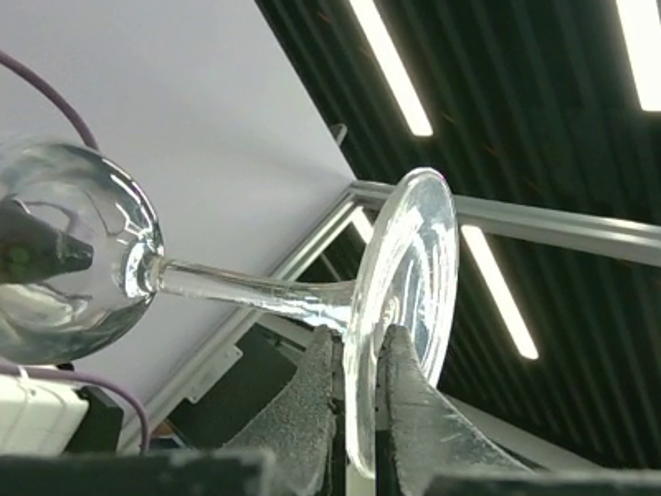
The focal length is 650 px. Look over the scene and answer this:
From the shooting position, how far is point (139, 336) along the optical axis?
872mm

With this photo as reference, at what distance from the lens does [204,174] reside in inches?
34.72

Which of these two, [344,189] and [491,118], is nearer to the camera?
[344,189]

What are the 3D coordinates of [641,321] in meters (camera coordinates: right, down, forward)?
(1.426, 0.336, 2.874)

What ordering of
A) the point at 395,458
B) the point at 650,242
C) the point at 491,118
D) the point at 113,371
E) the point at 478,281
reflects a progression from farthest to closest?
the point at 478,281, the point at 491,118, the point at 113,371, the point at 650,242, the point at 395,458

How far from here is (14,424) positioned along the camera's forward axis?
1.440ft

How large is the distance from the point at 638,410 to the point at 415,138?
193.5 centimetres

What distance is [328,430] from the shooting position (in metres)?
0.086

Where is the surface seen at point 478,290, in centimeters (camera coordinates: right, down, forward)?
(85.5, 24.3, 369.5)

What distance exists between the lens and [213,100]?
86.9cm

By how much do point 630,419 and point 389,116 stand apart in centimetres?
216.3

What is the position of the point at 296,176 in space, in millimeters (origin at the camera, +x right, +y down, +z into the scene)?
(-50, -109, 983)

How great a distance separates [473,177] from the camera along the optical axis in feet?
9.510

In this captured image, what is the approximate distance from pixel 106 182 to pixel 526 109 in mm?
2386

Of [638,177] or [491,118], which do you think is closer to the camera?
[638,177]

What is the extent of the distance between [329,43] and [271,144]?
6.984 feet

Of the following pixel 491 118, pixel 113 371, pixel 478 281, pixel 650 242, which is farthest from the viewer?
pixel 478 281

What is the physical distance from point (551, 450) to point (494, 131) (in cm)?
261.8

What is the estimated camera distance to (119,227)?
17.5 cm

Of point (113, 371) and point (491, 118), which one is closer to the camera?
point (113, 371)

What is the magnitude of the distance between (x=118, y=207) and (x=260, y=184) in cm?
77.1

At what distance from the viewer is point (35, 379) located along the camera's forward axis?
461mm

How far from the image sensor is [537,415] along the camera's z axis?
169.27 inches
